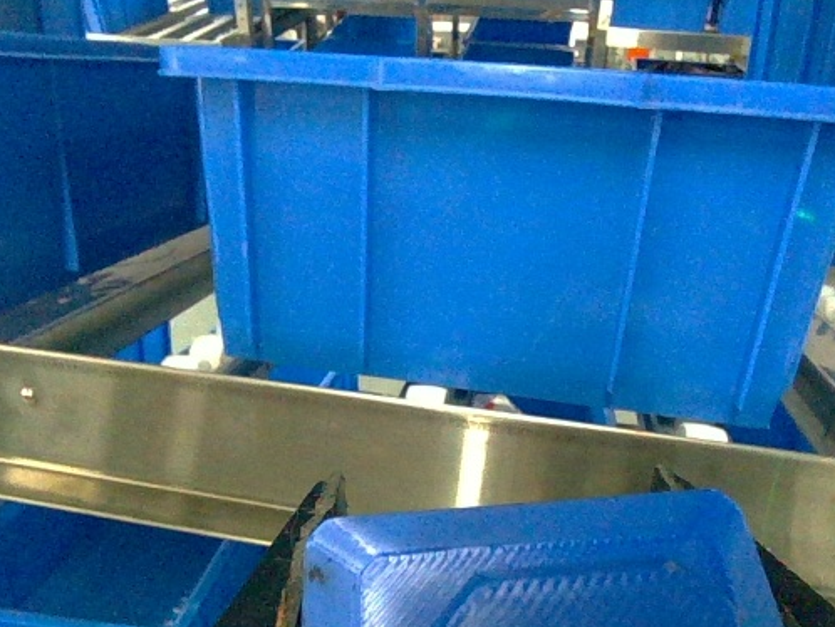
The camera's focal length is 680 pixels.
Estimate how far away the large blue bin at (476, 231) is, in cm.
33.8
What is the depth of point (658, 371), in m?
0.351
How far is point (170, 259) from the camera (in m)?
0.531
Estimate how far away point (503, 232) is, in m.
0.335
